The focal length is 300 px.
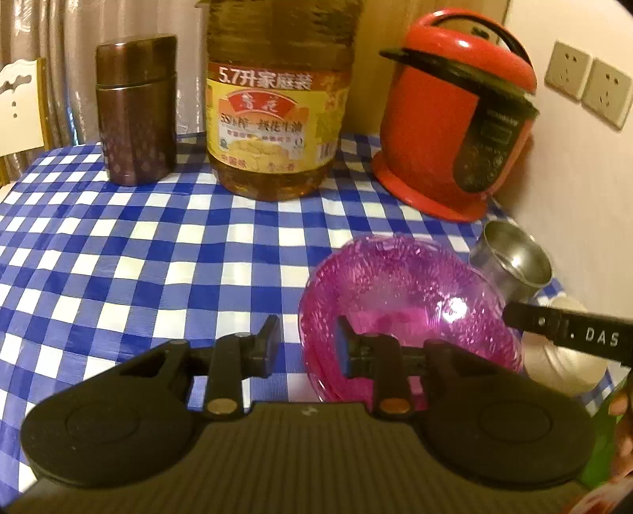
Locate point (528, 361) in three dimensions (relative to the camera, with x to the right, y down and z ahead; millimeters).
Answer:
(226, 115, 224)

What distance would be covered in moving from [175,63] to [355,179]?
0.997 feet

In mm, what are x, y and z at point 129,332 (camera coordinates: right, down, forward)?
(-149, 69, 206)

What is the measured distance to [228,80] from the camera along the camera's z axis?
0.251 metres

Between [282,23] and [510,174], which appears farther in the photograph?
[510,174]

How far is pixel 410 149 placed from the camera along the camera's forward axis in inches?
13.76

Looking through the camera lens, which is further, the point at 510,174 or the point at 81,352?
the point at 510,174

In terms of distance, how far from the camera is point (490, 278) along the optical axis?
0.285 m

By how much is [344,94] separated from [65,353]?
38.1 cm

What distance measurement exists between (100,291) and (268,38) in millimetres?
283

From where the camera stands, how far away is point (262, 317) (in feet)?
0.788

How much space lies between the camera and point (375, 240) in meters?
0.252

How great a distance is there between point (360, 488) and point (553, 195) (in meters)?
0.514

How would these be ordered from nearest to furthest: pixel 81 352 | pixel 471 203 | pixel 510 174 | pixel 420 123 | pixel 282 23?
1. pixel 81 352
2. pixel 282 23
3. pixel 420 123
4. pixel 471 203
5. pixel 510 174

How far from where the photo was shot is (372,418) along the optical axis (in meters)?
0.056

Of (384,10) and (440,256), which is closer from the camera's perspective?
(440,256)

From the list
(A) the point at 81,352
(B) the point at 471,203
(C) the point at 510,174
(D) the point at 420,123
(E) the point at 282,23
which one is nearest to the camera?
(A) the point at 81,352

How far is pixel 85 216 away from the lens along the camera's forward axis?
285mm

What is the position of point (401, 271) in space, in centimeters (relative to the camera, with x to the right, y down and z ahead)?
(8.3, 1.9, 25.3)

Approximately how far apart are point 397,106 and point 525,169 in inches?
10.89

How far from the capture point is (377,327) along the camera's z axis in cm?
23.8

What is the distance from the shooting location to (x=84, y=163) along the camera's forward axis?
364mm

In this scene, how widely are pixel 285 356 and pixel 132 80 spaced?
340 millimetres
